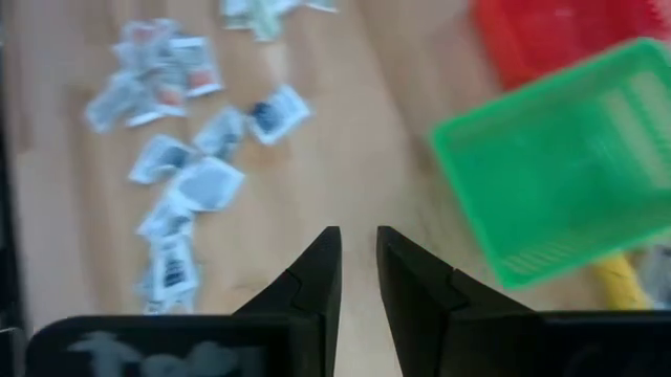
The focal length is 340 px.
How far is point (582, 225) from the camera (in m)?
0.251
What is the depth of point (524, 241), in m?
0.255
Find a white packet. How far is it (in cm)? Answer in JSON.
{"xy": [203, 187], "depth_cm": 29.4}
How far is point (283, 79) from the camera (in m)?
0.306
